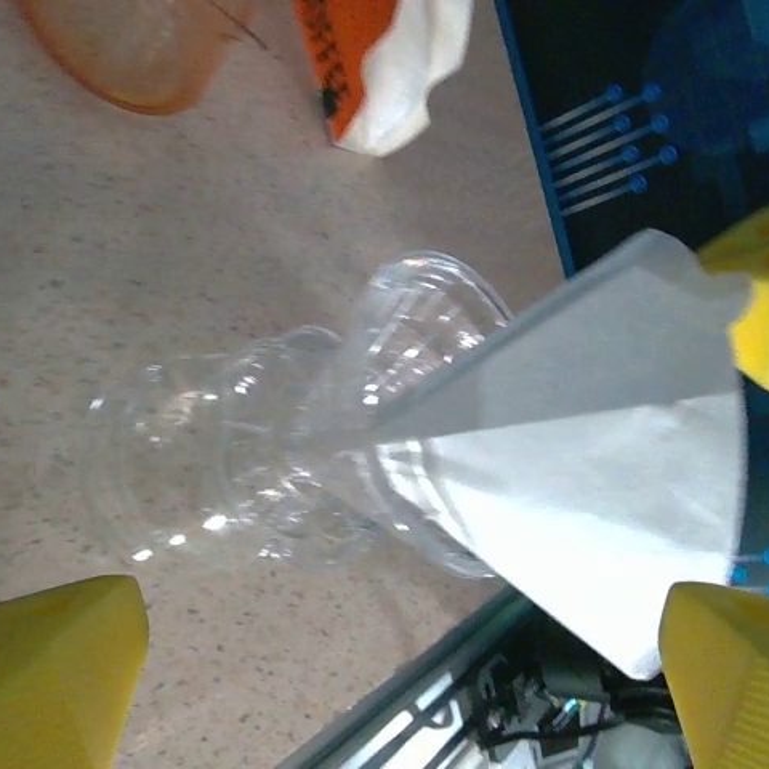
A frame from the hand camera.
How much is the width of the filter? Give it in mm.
83 millimeters.
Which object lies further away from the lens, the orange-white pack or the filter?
The orange-white pack.
